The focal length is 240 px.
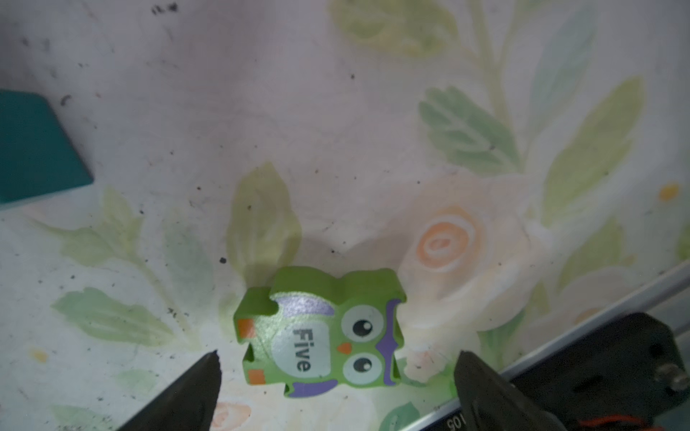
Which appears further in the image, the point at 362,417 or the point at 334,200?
the point at 362,417

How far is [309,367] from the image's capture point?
0.350ft

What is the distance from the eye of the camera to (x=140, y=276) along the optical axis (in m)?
0.108

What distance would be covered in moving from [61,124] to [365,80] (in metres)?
0.110

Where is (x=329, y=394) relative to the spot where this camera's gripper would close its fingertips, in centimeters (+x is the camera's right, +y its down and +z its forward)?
(-0.4, 3.8, 4.3)

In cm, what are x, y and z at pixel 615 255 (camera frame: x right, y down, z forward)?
(14.4, 1.3, 12.5)

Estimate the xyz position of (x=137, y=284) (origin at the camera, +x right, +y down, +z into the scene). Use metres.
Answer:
(-0.091, 0.024, 0.109)

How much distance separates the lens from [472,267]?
0.372 feet

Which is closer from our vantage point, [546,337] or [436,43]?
[436,43]

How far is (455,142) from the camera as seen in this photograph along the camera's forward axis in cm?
9.4

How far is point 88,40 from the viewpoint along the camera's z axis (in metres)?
0.079

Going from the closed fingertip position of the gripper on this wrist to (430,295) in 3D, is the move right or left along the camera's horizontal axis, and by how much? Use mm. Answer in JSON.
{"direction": "right", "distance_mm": 46}

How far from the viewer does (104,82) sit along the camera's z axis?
0.083 m

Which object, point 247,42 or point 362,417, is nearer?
point 247,42

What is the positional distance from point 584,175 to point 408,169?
0.075 m

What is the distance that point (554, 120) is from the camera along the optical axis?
0.093 metres

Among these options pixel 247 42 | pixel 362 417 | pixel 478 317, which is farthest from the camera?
pixel 362 417

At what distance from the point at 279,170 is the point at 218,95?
1.23 inches

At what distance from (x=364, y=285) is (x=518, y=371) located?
87 millimetres

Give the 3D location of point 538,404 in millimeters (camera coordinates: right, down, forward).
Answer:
(86, 71, 103)

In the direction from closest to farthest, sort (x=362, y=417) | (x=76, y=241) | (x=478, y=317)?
(x=76, y=241)
(x=478, y=317)
(x=362, y=417)

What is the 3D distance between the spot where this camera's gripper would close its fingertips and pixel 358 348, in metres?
0.014

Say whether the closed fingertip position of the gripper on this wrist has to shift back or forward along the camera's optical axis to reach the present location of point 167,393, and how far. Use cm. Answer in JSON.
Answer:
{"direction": "back", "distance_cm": 2.2}

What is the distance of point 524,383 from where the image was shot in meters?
0.111

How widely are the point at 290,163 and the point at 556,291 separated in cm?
15.2

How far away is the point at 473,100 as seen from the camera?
8.9 cm
